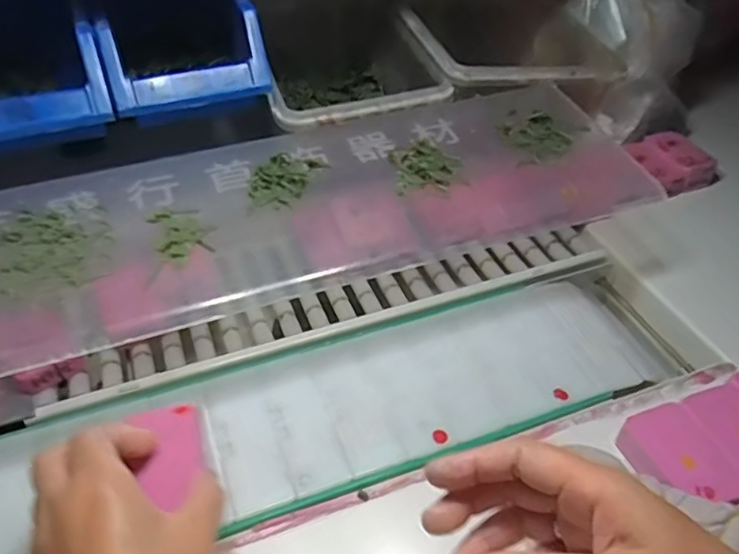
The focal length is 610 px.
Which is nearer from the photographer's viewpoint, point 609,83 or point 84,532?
point 84,532

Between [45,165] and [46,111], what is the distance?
8.99 inches

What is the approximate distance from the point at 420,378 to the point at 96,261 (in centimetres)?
23.3

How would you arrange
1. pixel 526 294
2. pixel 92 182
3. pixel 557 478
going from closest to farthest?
pixel 557 478
pixel 92 182
pixel 526 294

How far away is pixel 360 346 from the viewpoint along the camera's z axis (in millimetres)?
460

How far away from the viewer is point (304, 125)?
50.5 centimetres

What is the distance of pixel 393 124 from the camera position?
0.520 metres

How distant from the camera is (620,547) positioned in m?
0.239

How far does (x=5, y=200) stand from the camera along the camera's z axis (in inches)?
17.24

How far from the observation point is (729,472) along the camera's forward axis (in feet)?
1.239

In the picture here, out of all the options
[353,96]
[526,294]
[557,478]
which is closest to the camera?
[557,478]

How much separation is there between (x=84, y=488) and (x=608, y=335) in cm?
39.2

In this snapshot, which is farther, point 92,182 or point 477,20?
point 477,20

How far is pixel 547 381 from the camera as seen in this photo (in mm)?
446

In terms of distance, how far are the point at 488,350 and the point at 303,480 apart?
16.7 centimetres

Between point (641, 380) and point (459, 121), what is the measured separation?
25.4cm

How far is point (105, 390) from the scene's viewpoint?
0.450 metres

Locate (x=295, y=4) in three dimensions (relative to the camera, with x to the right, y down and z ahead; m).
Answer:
(-0.077, -0.286, 0.647)

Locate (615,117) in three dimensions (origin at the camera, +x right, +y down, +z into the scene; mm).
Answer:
(260, -169, 653)

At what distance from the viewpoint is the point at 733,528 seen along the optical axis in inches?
12.56

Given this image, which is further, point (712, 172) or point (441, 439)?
point (712, 172)

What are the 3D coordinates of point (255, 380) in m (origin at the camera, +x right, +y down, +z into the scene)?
(-0.083, 0.076, 0.444)

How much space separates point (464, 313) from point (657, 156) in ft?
1.039
